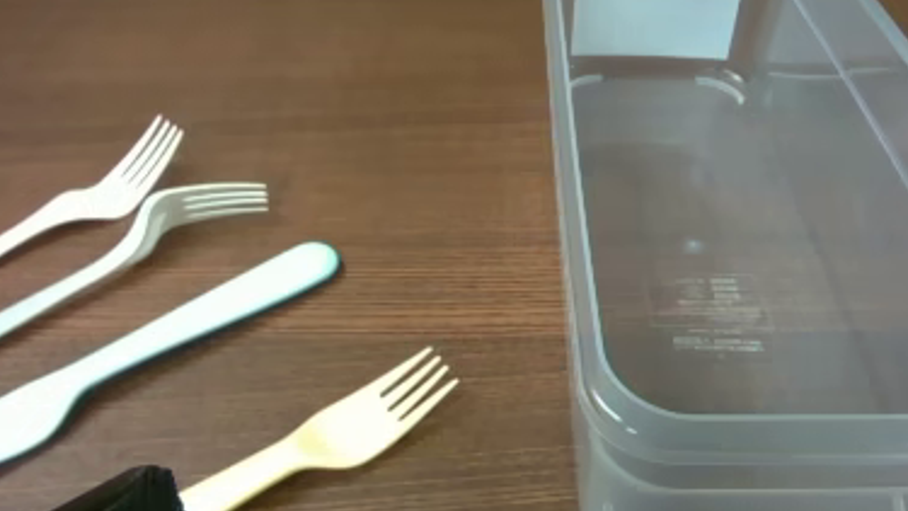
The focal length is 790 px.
As seen in the photo, from the gripper the white fork at pixel (110, 199) is off to the left.
In the image, the white fork at pixel (110, 199) is, relative to the container at pixel (841, 332), on the left.
For the white fork at pixel (110, 199) versus the container at pixel (841, 332) in the camera frame, the vertical direction is up.
